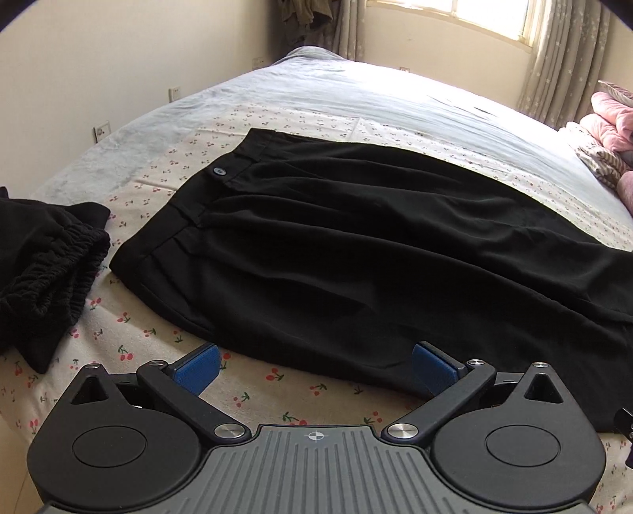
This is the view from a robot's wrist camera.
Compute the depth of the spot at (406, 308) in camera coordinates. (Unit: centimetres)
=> 25.5 centimetres
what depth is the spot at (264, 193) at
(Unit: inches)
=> 13.4 inches
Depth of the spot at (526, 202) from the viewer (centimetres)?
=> 41.5 centimetres
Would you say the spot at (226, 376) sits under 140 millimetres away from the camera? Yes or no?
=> No
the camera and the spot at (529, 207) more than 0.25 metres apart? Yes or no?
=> Yes
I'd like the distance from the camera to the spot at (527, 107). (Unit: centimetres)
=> 157.0 centimetres
